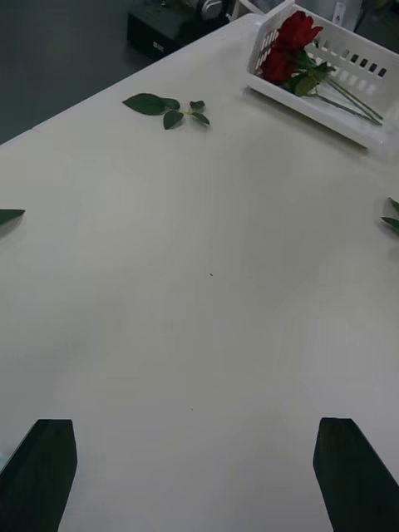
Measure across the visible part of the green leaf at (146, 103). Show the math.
Physical span ~ 7.0 cm
Edges: (126, 99), (164, 107)
Apparent span = sqrt((164 - 126)**2 + (107 - 99)**2) = 39 px
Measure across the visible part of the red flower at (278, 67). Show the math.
Physical span ~ 6.4 cm
Edges: (265, 59), (290, 75)
Apparent span = sqrt((290 - 265)**2 + (75 - 59)**2) = 30 px
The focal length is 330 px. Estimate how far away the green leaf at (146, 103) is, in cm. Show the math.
Depth = focal length * physical span / apparent span = 330 * 7.0 / 39 = 59.2 cm
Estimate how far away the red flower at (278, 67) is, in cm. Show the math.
Depth = focal length * physical span / apparent span = 330 * 6.4 / 30 = 70.4 cm
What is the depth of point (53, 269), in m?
0.381
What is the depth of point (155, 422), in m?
0.319
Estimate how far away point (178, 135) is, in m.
0.572
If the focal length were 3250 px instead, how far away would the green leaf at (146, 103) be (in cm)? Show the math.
Depth = focal length * physical span / apparent span = 3250 * 7.0 / 39 = 583.3 cm
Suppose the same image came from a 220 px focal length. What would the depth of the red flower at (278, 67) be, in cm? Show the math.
Depth = focal length * physical span / apparent span = 220 * 6.4 / 30 = 46.9 cm
